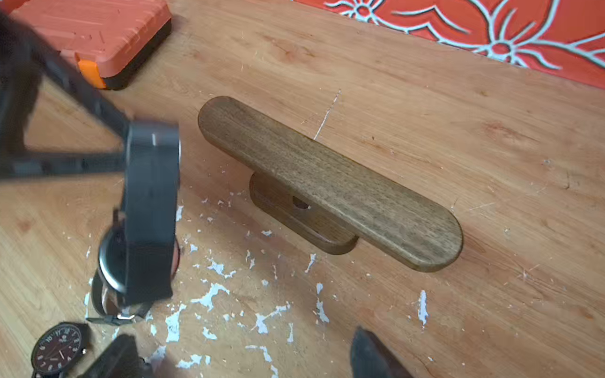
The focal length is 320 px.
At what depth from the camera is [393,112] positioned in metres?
0.459

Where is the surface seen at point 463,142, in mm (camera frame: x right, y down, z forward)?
(196, -56, 434)

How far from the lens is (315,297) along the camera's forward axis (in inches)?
12.00

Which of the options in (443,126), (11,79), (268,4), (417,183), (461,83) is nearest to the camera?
(11,79)

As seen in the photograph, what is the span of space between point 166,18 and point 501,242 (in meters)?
0.568

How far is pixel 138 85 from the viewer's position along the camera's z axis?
0.454 meters

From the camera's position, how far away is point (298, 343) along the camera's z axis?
0.281 metres

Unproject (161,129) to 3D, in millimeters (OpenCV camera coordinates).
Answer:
(-61, -24, 126)

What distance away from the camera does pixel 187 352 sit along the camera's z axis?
0.265 m

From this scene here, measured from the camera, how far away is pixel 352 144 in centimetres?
41.8

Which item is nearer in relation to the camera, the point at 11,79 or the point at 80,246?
the point at 11,79

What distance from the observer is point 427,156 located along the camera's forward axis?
416 mm

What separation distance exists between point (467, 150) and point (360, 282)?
0.725ft

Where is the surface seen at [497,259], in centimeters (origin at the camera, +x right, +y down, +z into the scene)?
(18.2, 6.2, 34.6)

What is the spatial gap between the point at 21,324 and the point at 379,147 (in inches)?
16.63

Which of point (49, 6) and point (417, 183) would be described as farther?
point (49, 6)

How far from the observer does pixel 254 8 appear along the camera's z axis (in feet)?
2.006

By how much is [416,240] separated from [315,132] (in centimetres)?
21.2

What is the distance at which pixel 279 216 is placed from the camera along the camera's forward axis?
340mm

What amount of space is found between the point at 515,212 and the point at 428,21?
13.85 inches

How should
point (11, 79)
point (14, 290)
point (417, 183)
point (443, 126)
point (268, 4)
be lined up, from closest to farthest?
point (11, 79)
point (14, 290)
point (417, 183)
point (443, 126)
point (268, 4)

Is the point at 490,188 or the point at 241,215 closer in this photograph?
the point at 241,215

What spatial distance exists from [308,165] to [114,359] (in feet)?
0.726
